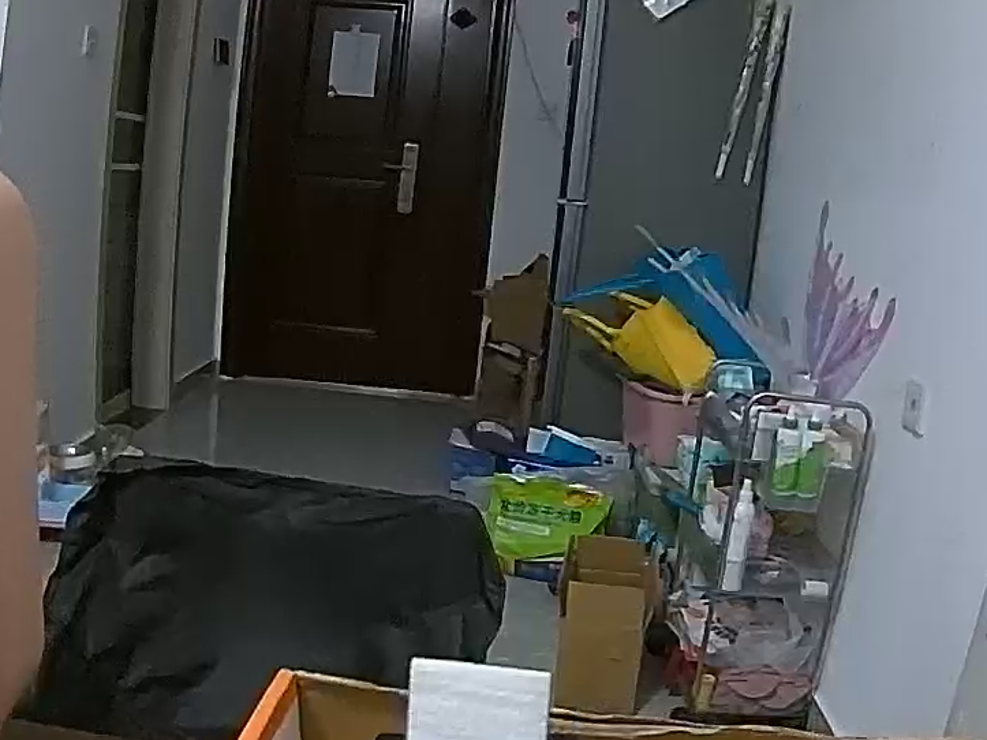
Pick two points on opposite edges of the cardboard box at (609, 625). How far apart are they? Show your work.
Physical span ≈ 16.1 cm
Edge pixels: (562, 620), (644, 630)
Apparent span = √((644 − 562)² + (630 − 620)²) = 83 px
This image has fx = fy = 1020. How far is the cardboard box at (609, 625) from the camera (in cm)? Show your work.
Depth = focal length × physical span / apparent span = 1020 × 16.1 / 83 = 197.9 cm
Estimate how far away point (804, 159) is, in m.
2.32
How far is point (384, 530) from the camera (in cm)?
105.8
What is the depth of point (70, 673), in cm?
102.2
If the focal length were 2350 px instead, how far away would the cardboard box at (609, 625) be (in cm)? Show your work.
Depth = focal length × physical span / apparent span = 2350 × 16.1 / 83 = 455.8 cm
